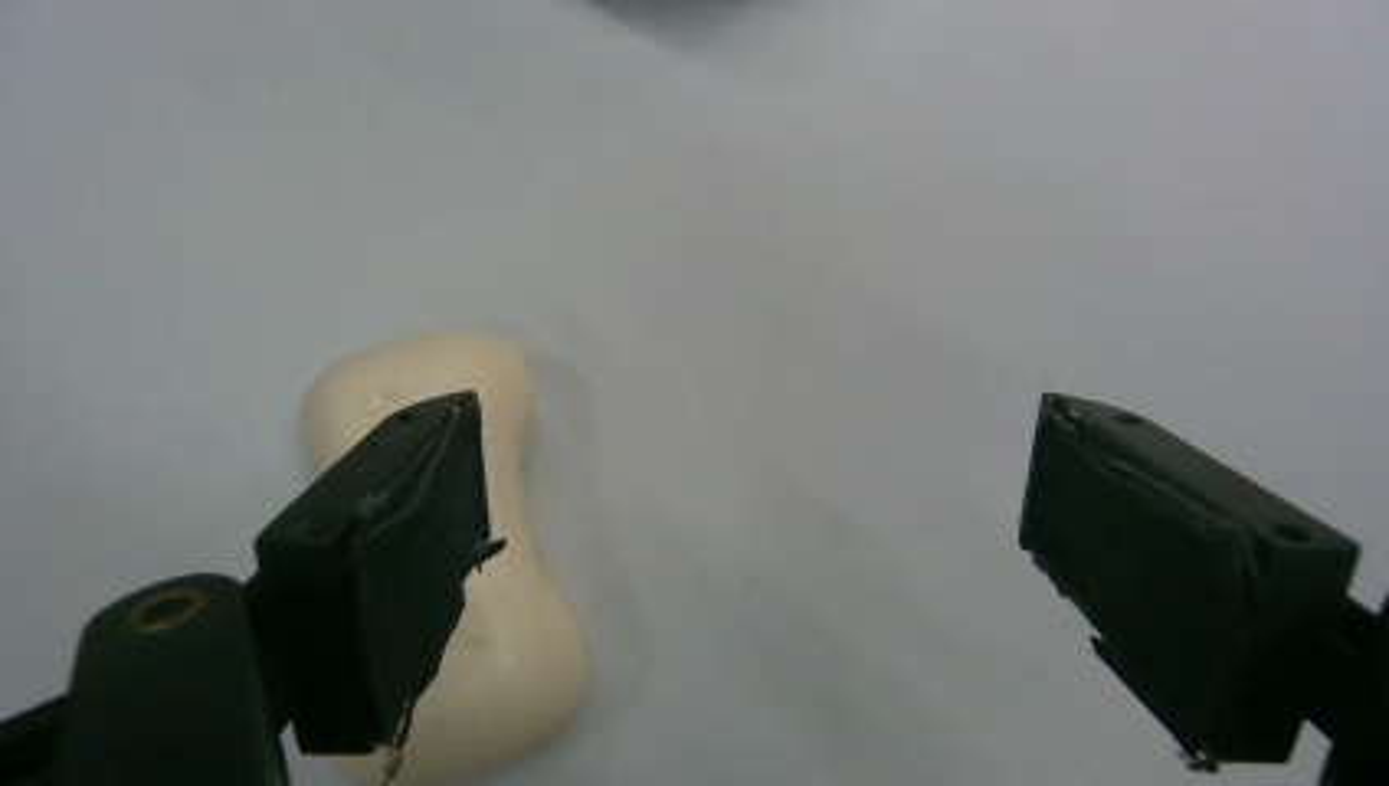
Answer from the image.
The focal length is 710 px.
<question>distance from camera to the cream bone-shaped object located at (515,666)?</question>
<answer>13.2 cm</answer>
